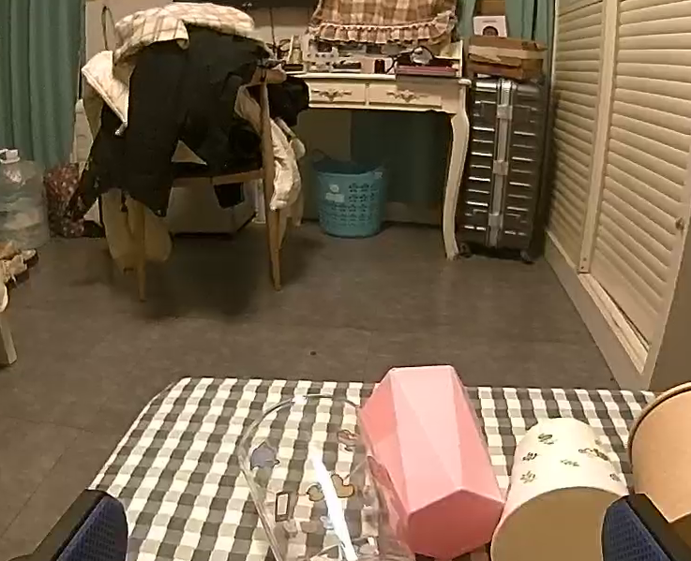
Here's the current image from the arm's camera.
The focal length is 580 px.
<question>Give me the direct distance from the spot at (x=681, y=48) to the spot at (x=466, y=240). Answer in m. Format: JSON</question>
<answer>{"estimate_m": 1.25}</answer>
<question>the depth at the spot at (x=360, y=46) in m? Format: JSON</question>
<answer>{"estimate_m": 2.24}</answer>
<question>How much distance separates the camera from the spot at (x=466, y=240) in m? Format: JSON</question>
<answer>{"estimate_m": 2.26}</answer>
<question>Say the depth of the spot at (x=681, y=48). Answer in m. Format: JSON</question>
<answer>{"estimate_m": 1.10}</answer>
